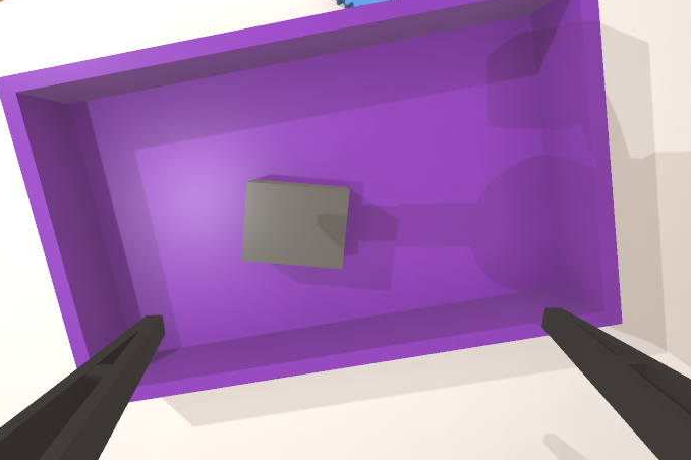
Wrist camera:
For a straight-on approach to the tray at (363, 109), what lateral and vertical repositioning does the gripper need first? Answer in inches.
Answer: right: 0.8 and up: 1.7
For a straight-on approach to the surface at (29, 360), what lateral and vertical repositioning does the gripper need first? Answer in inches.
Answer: left: 7.5 and down: 4.3
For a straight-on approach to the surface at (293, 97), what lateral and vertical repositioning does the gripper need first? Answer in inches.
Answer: left: 0.8 and up: 2.0
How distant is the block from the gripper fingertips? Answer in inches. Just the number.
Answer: 4.3
